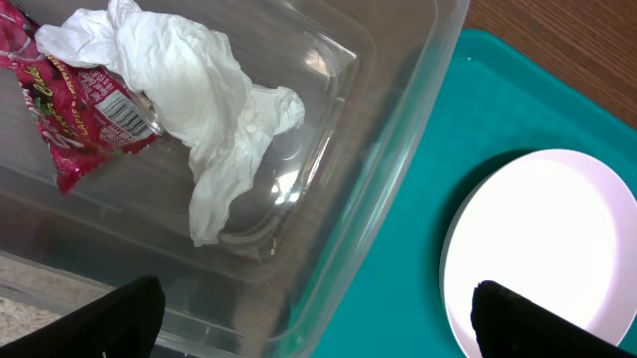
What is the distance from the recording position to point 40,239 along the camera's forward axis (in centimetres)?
19.4

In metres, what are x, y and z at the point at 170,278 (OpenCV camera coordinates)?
(-0.098, 0.065, 0.211)

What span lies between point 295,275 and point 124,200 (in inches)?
4.81

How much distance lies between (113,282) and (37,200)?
0.220 feet

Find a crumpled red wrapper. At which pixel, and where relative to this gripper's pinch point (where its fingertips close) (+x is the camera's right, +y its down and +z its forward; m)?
(81, 109), offset (-0.124, -0.070, 0.072)

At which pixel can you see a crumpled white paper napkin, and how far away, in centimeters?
(199,109), 16.4 centimeters

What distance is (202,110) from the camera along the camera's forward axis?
0.541ft

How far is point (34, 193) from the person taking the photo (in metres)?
0.192

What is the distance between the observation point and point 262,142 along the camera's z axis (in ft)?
0.655

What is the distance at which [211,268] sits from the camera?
0.710ft

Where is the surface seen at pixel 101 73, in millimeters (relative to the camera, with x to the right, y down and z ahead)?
(-127, -62, 186)

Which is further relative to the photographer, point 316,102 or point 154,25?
point 316,102

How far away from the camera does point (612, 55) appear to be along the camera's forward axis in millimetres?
278

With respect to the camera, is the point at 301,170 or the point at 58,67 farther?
the point at 301,170

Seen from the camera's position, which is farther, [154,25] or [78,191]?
[78,191]

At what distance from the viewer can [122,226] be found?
203 millimetres

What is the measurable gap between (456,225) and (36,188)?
272 mm

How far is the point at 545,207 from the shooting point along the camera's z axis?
26.7cm

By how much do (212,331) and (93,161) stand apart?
13.5cm
